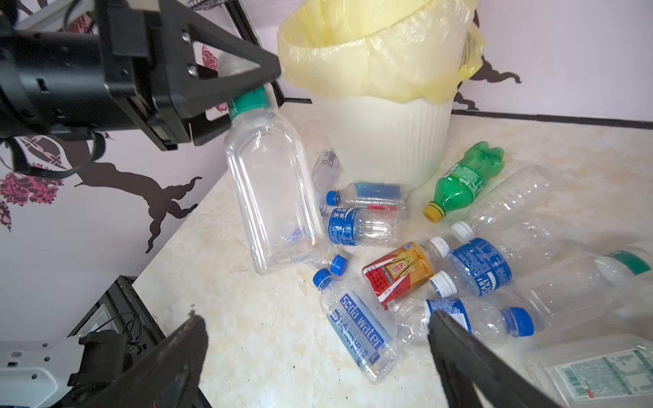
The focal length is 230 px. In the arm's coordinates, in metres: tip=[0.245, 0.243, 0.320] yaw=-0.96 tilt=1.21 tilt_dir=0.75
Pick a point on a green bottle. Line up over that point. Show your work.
Green bottle: at (463, 177)
Going straight down, the gripper lands at: (391, 382)
Gap right in the image ~ 0.176 m
Gap up in the image ~ 0.241 m
Image right, in the arm's axes = (cos(yaw), sin(yaw)) = (cos(-0.96), sin(-0.96)) = (0.574, -0.819)
Image up, in the arm's axes = (-sin(yaw), cos(yaw)) = (0.819, 0.574)
Move = gap right * image right + gap up * image up = 0.176 * (0.574, -0.819) + 0.241 * (0.819, 0.574) = (0.298, -0.006) m
Target = tip + move = (0.245, 0.243) + (0.298, -0.006) = (0.543, 0.237) m
Length of the move = sqrt(0.298**2 + (-0.006)**2) = 0.298 m
Already lined up (within 0.02 m)? 0.298 >= 0.02, so no
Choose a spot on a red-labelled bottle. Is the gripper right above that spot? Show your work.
Red-labelled bottle: at (395, 272)
Going straight down, the gripper lands at: (391, 382)
Gap right in the image ~ 0.037 m
Gap up in the image ~ 0.113 m
Image right, in the arm's axes = (cos(yaw), sin(yaw)) = (cos(-0.96), sin(-0.96)) = (0.574, -0.819)
Image up, in the arm's axes = (-sin(yaw), cos(yaw)) = (0.819, 0.574)
Move = gap right * image right + gap up * image up = 0.037 * (0.574, -0.819) + 0.113 * (0.819, 0.574) = (0.114, 0.035) m
Target = tip + move = (0.245, 0.243) + (0.114, 0.035) = (0.359, 0.278) m
Length of the move = sqrt(0.114**2 + 0.035**2) = 0.119 m
Lined up (within 0.02 m)? 0.119 >= 0.02, so no
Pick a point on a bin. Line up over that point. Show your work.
Bin: at (382, 141)
Going straight down, the gripper lands at: (391, 382)
Gap right in the image ~ 0.061 m (measured in the arm's xy plane; from this camera angle, the point appears left of the landing spot)
Gap up in the image ~ 0.271 m
Image right, in the arm's axes = (cos(yaw), sin(yaw)) = (cos(-0.96), sin(-0.96)) = (0.574, -0.819)
Image up, in the arm's axes = (-sin(yaw), cos(yaw)) = (0.819, 0.574)
Move = gap right * image right + gap up * image up = 0.061 * (0.574, -0.819) + 0.271 * (0.819, 0.574) = (0.257, 0.106) m
Target = tip + move = (0.245, 0.243) + (0.257, 0.106) = (0.502, 0.349) m
Length of the move = sqrt(0.257**2 + 0.106**2) = 0.278 m
Already lined up (within 0.02 m)? 0.278 >= 0.02, so no
